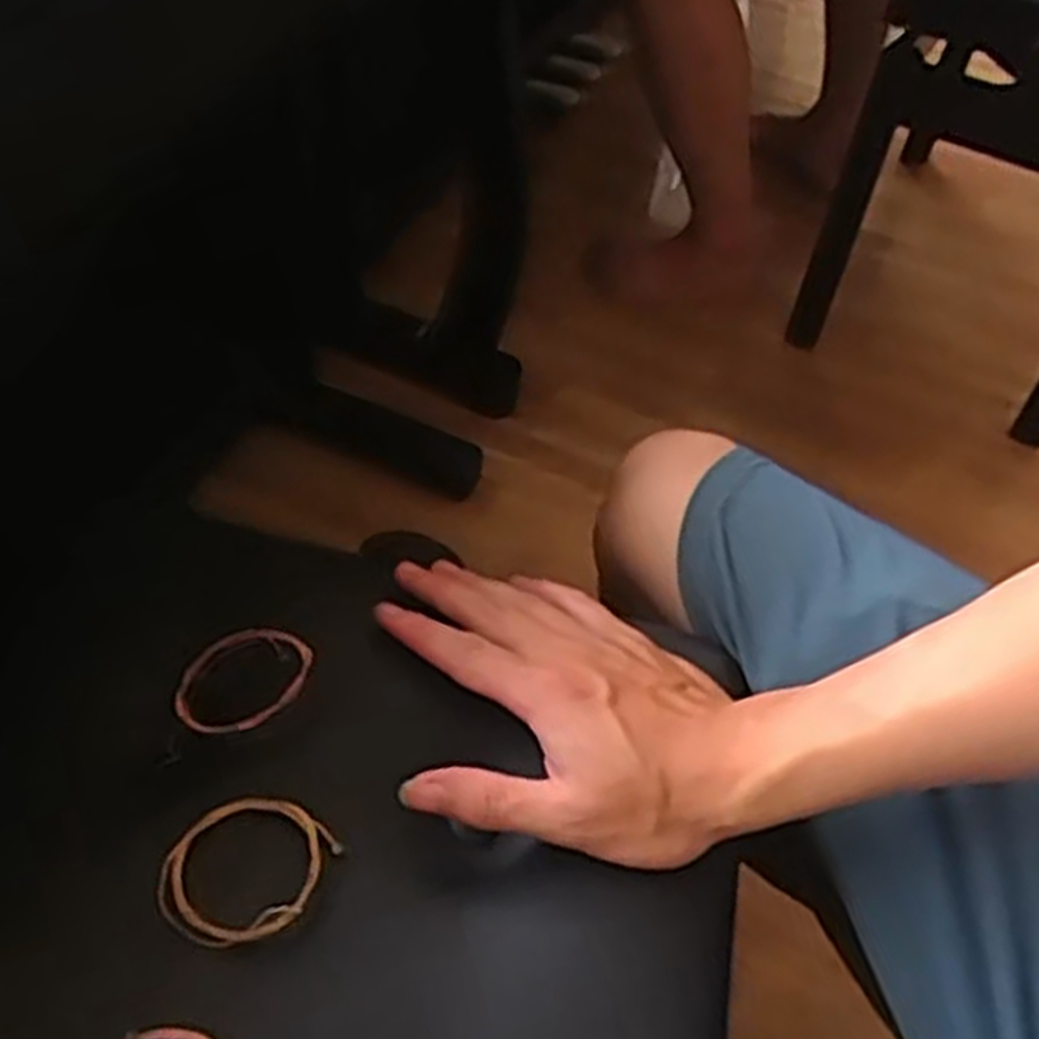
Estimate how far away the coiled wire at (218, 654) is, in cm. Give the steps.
Opposite edges: (184, 727), (301, 639)
Real size ≈ 6.0 cm
Size in pixels = √((301 − 184)² + (727 − 639)²) = 146 px
Focal length ≈ 1130 px
Depth = focal length × real size / size in pixels = 1130 × 6.0 / 146 = 46.4 cm
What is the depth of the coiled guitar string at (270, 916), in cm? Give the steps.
Opposite edges: (295, 802), (190, 941)
Real size ≈ 6.2 cm
Size in pixels = √((295 − 190)² + (941 − 802)²) = 174 px
Depth = focal length × real size / size in pixels = 1130 × 6.2 / 174 = 40.3 cm
